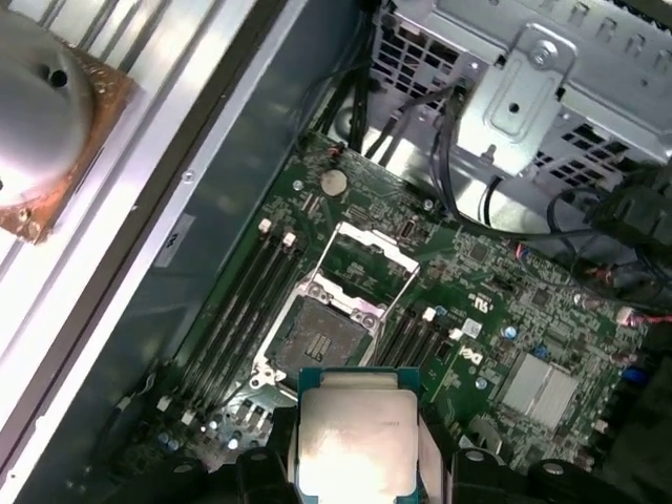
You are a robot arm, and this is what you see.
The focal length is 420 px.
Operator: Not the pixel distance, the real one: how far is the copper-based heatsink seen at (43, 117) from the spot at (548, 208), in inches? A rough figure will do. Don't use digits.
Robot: Fifteen inches
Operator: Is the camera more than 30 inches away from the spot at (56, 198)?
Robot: Nope
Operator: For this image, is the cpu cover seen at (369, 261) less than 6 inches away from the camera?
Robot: Nope
